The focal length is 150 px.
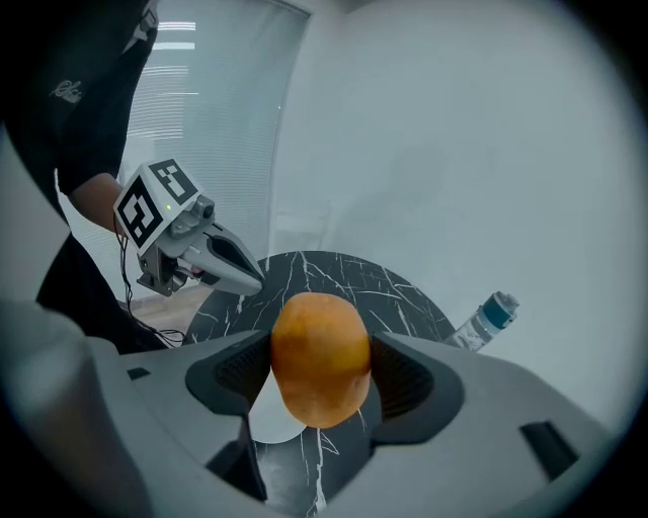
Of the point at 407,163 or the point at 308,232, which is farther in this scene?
the point at 308,232

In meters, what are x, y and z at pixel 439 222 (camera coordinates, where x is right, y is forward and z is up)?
(0.505, 0.563, 0.151)

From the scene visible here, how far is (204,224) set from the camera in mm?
166

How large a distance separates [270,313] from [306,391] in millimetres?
336

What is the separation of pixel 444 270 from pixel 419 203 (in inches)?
12.77

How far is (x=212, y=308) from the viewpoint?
0.330 meters

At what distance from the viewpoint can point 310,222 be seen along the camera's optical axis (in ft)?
3.591

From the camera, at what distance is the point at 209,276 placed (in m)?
0.150

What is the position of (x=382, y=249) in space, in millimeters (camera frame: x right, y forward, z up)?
(322, 808, 40)

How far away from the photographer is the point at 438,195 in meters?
0.540

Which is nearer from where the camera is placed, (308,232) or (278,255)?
(278,255)

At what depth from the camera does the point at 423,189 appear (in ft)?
1.912

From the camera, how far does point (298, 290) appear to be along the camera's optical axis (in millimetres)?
456

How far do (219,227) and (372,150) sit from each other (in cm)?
83.6

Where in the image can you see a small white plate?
(266, 413)

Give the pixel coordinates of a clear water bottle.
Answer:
[489, 318]

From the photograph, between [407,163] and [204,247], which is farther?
[407,163]

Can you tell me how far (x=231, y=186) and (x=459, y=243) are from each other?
1.398 m

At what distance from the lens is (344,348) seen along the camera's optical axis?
73mm
